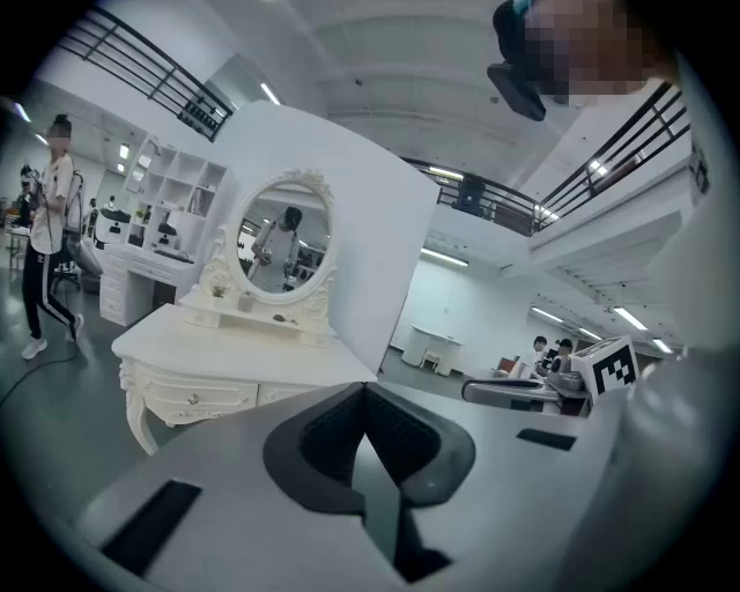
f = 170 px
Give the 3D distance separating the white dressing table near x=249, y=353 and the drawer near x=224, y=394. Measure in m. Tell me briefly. Best guess: 0.19 meters.
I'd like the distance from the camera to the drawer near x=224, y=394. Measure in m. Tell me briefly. Around 0.41 meters.
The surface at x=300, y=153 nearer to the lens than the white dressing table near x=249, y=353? no
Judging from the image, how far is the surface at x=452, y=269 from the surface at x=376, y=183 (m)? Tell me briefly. Somewhere around 3.17 meters.
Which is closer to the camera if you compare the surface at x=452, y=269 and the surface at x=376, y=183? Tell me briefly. The surface at x=376, y=183 is closer to the camera.
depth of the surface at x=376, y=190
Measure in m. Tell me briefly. It's about 1.23 meters away.
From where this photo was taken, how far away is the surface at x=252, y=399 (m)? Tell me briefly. Roughly 0.47 meters.
